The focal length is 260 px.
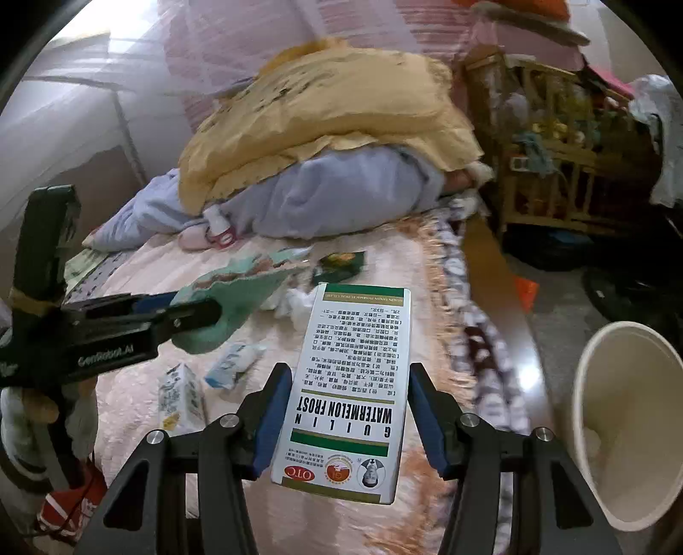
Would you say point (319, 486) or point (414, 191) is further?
point (414, 191)

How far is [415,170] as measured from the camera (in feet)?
1.145

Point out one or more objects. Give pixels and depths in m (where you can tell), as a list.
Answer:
- white medicine box [358,324]: 0.123 m
- green cloth [239,294]: 0.170 m
- bin [618,384]

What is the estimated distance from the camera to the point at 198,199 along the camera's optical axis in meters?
0.544

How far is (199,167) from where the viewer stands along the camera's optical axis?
0.475 meters

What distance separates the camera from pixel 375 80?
12.92 inches

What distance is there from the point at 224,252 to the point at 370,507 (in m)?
0.565

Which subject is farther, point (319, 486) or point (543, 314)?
point (543, 314)

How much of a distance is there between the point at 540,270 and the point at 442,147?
887mm

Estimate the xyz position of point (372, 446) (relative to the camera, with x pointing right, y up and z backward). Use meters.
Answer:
(0.011, -0.056, -0.091)

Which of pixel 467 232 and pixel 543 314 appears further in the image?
pixel 543 314

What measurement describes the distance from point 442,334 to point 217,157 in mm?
537

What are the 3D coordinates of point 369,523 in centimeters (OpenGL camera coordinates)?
(1.8, -16.1, -14.0)

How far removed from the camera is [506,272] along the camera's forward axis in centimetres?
30.7

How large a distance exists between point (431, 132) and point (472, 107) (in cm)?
104.5

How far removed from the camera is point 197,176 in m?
0.492

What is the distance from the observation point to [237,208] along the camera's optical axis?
1.613ft

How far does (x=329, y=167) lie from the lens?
34.4cm
